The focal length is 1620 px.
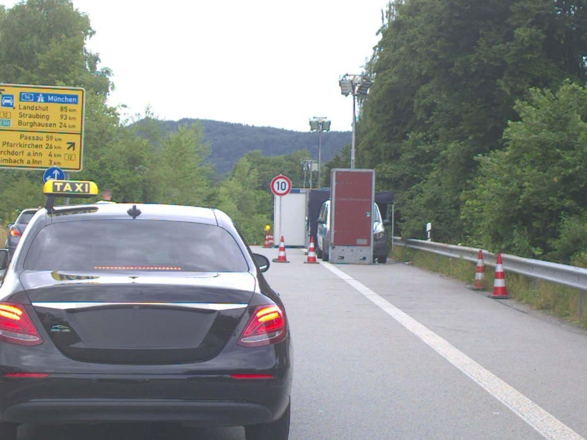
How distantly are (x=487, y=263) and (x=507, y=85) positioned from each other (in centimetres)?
1265

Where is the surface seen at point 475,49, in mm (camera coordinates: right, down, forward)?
(5386, -4996, 48027)

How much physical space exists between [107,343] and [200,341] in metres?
0.51

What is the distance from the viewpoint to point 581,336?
19743 millimetres

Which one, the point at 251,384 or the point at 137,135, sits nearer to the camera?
the point at 251,384

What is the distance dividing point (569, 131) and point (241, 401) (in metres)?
21.5

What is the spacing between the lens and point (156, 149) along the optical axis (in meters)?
67.8

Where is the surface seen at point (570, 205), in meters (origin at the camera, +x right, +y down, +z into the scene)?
(4.86, -0.25, 28.64)

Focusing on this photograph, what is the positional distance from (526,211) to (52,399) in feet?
72.7

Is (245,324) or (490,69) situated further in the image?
(490,69)

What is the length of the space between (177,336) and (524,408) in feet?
15.0

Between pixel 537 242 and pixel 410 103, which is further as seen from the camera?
pixel 410 103

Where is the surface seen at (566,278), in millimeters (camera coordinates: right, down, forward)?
(4083, 868, 24454)

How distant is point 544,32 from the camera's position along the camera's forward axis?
44.5m

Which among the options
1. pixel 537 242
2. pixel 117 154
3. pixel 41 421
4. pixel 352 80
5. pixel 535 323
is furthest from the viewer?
pixel 117 154

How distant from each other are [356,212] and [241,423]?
37663 mm

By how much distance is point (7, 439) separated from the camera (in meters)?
8.89

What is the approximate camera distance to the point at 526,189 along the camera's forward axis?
29628 mm

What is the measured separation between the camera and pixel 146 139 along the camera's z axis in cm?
6758

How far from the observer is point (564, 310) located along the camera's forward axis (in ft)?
81.5

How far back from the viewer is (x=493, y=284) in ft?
103

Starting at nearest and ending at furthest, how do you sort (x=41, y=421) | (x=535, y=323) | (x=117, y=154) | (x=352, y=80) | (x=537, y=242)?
(x=41, y=421)
(x=535, y=323)
(x=537, y=242)
(x=352, y=80)
(x=117, y=154)

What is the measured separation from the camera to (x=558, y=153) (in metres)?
29.4
